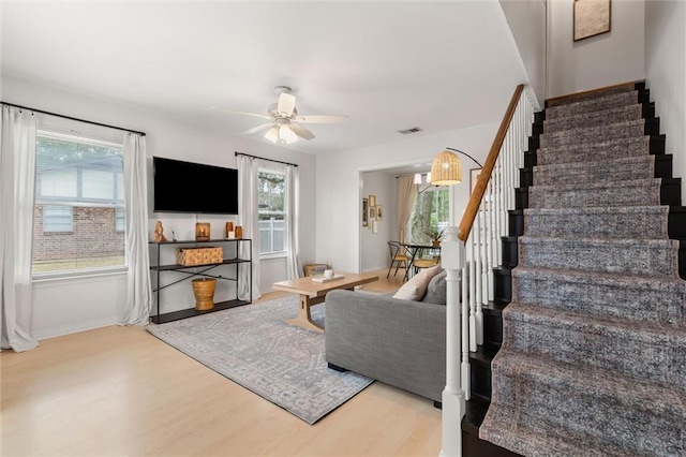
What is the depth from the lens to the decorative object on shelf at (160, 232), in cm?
412.5
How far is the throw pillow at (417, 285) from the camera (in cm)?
241.8
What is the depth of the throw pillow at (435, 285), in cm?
225.8
